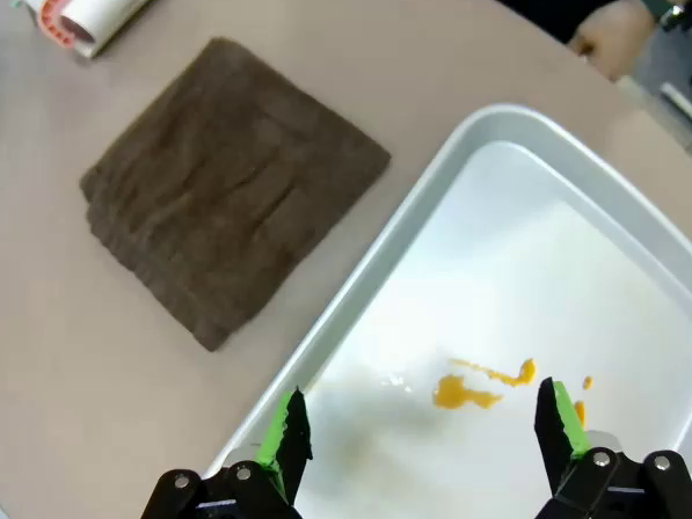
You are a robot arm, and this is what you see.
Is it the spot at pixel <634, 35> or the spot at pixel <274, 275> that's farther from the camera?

spot at pixel <634, 35>

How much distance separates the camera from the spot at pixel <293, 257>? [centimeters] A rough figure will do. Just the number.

25

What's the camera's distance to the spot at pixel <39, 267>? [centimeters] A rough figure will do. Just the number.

25

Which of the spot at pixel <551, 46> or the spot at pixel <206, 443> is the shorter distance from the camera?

spot at pixel <206, 443>

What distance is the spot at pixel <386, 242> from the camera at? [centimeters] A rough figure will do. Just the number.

23

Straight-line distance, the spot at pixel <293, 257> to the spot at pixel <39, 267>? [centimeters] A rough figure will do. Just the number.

19

